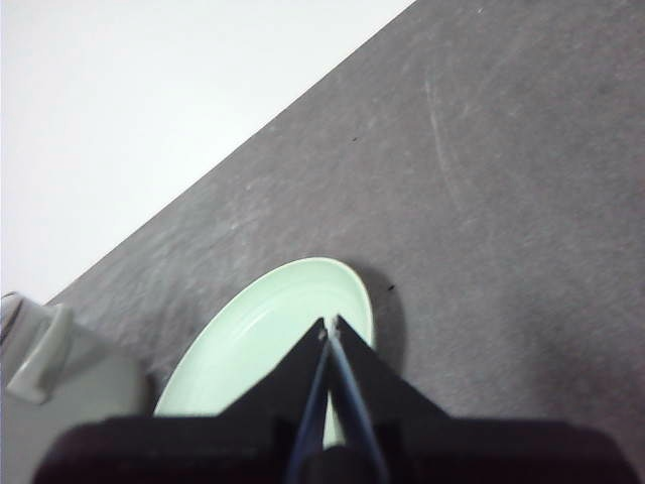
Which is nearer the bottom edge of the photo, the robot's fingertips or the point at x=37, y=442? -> The point at x=37, y=442
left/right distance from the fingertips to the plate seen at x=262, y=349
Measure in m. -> 0.052 to the left
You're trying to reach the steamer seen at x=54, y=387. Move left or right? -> left
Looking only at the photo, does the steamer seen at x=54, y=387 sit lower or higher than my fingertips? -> Lower
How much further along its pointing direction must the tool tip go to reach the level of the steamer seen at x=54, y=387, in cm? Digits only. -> 13.9
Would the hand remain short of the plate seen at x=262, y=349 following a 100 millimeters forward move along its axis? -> Yes
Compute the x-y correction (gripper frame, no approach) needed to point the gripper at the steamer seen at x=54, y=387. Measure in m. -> 0.188 to the left, 0.134 down
